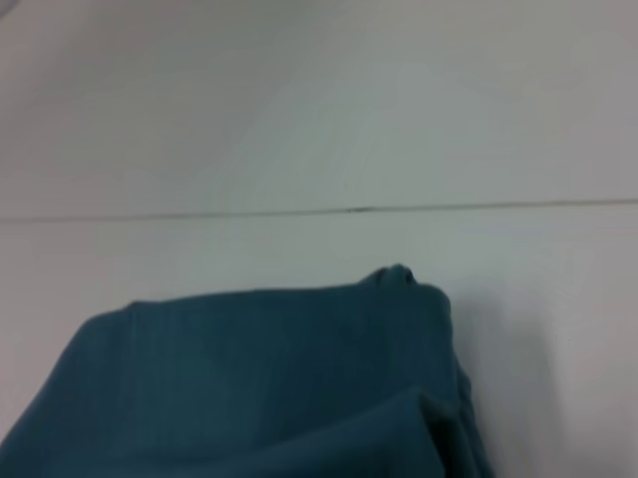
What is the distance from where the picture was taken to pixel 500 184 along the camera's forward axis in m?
0.347

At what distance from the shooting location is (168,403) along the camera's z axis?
27.0 centimetres

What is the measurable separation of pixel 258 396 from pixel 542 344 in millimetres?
128

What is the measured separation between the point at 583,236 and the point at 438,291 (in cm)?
9.7

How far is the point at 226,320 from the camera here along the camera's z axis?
0.280m

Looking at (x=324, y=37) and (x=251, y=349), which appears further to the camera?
(x=324, y=37)

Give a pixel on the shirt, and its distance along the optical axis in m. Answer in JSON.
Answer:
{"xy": [269, 398], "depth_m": 0.251}

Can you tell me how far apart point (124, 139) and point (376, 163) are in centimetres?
25.0

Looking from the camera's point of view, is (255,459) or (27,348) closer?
(255,459)

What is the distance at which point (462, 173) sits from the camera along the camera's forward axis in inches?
14.30

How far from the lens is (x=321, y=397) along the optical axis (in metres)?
0.246

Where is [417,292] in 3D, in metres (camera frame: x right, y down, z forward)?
(0.039, 0.021, 0.257)

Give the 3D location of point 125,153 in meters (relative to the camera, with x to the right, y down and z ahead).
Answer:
(-0.168, -0.074, 0.512)

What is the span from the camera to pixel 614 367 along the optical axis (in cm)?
25.4

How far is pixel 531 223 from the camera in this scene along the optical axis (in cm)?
32.0

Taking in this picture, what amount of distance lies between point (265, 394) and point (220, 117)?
1.005 feet

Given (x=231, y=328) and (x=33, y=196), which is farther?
(x=33, y=196)

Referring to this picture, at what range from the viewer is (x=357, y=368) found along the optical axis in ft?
0.818
